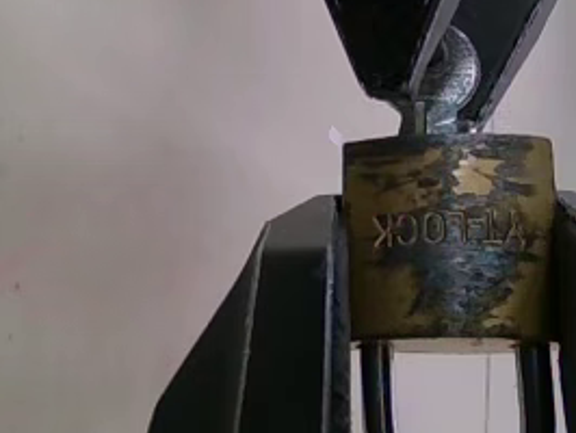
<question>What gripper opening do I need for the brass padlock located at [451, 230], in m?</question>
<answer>0.021 m.</answer>
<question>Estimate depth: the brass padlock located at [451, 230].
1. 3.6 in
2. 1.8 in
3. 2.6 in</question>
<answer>1</answer>
